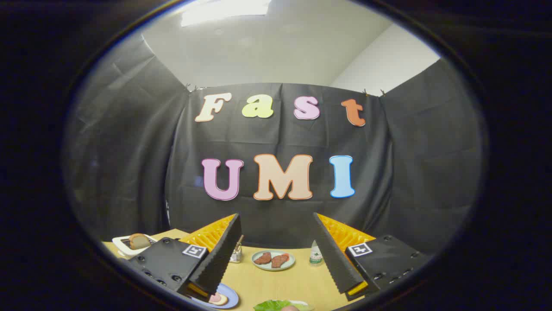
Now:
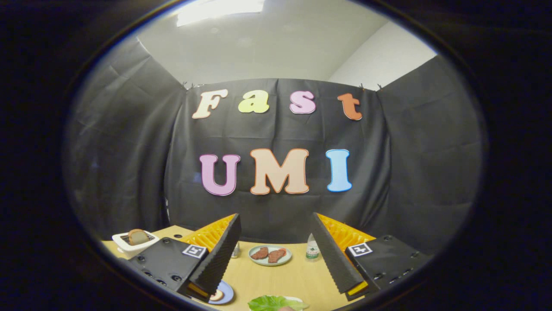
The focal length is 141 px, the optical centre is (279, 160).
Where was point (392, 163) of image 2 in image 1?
[394, 169]
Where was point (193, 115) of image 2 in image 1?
[196, 119]
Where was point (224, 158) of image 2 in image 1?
[227, 163]
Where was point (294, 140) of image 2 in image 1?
[298, 146]
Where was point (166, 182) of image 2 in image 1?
[167, 185]
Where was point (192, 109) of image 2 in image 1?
[195, 112]
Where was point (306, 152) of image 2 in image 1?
[310, 158]
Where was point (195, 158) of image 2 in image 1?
[197, 162]
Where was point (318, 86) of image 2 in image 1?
[321, 91]
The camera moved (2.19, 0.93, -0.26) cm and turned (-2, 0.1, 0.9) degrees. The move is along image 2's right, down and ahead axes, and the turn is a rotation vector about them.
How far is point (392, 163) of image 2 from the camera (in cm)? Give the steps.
Same point in image 1: (394, 169)
Lens distortion: too large to triangulate
Estimated depth ~ 79.0 cm
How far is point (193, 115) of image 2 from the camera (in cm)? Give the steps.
Same point in image 1: (196, 119)
Lens distortion: too large to triangulate
Estimated depth ~ 96.4 cm
